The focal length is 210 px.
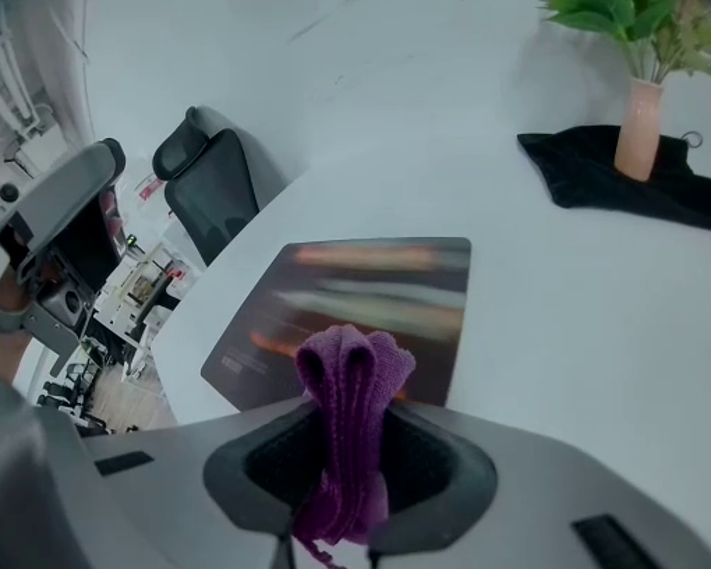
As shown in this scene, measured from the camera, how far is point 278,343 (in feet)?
0.600

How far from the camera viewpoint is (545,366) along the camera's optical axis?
95 millimetres

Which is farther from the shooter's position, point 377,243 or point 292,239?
point 292,239

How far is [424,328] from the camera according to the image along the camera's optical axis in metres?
0.140

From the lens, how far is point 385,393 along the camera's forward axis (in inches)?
3.64

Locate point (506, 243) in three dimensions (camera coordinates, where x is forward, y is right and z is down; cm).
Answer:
(16.1, 13.3, -3.7)

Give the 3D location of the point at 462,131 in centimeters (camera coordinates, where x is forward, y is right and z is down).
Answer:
(33.5, 20.6, -30.0)

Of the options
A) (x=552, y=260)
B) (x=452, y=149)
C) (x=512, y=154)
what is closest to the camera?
(x=552, y=260)

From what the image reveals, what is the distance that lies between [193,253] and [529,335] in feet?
5.404

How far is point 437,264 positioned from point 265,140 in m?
0.667

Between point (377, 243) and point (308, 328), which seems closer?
point (308, 328)

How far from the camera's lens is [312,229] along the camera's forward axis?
30.2cm

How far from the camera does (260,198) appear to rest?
2.491ft

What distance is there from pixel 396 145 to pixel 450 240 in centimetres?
36.3

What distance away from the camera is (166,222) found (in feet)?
3.561

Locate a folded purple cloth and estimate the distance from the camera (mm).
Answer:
(350, 400), 88 mm

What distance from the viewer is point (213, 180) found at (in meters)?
0.639

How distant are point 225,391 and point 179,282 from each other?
1768mm
